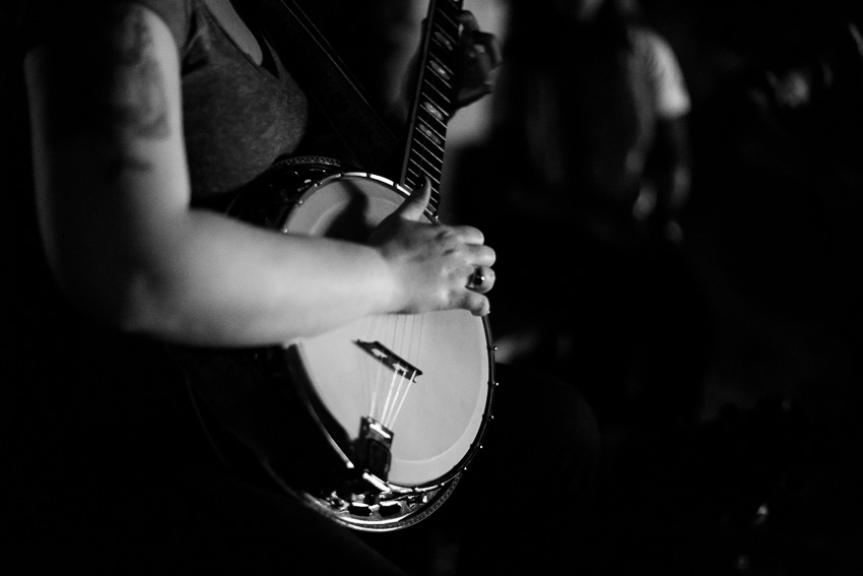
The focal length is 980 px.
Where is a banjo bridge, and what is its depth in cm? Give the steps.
Position in the image: (390, 360)
Edge pixels: (354, 340), (418, 375)
Apparent size = √((418 - 354)² + (375 - 340)²) = 73 px
Real size ≈ 6.3 cm
Depth = focal length · real size / apparent size = 980 · 6.3 / 73 = 84.6 cm
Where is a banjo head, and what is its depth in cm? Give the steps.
Position in the image: (378, 368)
Edge pixels: (317, 157), (420, 517)
Apparent size = √((420 - 317)² + (517 - 157)²) = 374 px
Real size ≈ 32.0 cm
Depth = focal length · real size / apparent size = 980 · 32.0 / 374 = 83.9 cm
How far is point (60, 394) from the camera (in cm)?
77.7
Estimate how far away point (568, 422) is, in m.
1.049
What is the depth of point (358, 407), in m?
0.801
